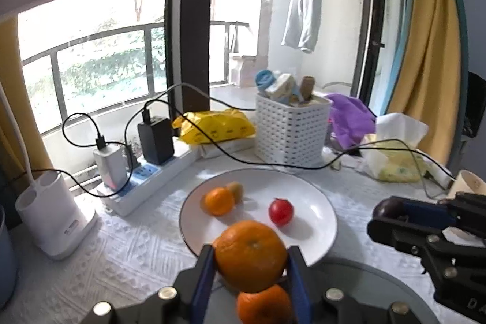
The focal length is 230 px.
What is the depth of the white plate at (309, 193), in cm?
26.1
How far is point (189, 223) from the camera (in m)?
0.24
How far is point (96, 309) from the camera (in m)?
0.06
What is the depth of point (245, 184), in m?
0.31
